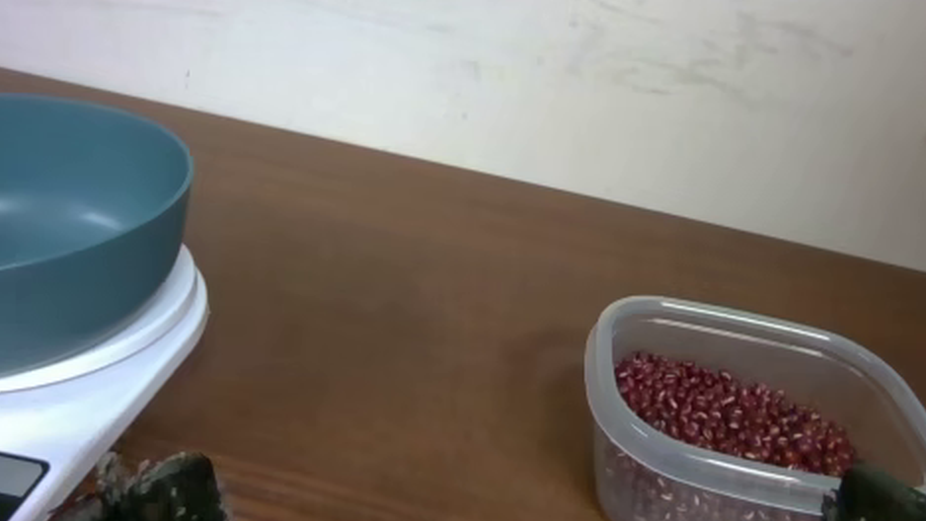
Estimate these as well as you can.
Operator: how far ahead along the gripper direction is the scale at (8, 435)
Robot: 12.5 cm more.
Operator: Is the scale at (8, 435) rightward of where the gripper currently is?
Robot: No
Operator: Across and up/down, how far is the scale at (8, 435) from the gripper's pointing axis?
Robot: Move 20.6 cm to the left and 9.6 cm down.
